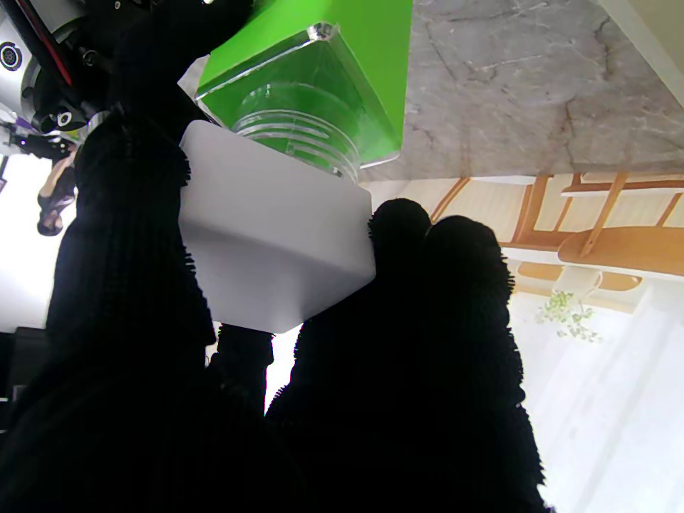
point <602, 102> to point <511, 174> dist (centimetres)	24
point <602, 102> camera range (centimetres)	38
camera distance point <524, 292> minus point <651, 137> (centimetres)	11
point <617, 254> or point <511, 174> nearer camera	point <617, 254>
